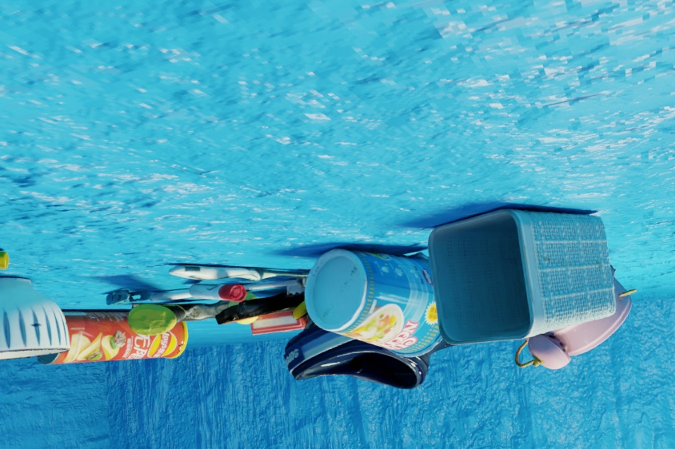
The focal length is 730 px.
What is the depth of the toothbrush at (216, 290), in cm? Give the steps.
Edges: (148, 295), (303, 286)
True span across the line of sight ≈ 17.5 cm
Span in pixels = √((303 − 148)² + (295 − 286)²) = 155 px
Depth = focal length × true span ÷ span in pixels = 730 × 17.5 ÷ 155 = 82.4 cm
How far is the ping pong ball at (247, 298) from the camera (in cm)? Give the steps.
Edges: (254, 293), (239, 324)
True span across the line of sight ≈ 4.3 cm
Span in pixels = √((254 − 239)² + (324 − 293)²) = 34 px
Depth = focal length × true span ÷ span in pixels = 730 × 4.3 ÷ 34 = 92.3 cm
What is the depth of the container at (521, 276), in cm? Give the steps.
Edges: (432, 276), (613, 276)
True span across the line of sight ≈ 13.6 cm
Span in pixels = 613 − 432 = 181 px
Depth = focal length × true span ÷ span in pixels = 730 × 13.6 ÷ 181 = 54.9 cm
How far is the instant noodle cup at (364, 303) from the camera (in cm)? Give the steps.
Edges: (305, 303), (436, 303)
True span across the line of sight ≈ 11.6 cm
Span in pixels = 436 − 305 = 131 px
Depth = focal length × true span ÷ span in pixels = 730 × 11.6 ÷ 131 = 64.6 cm
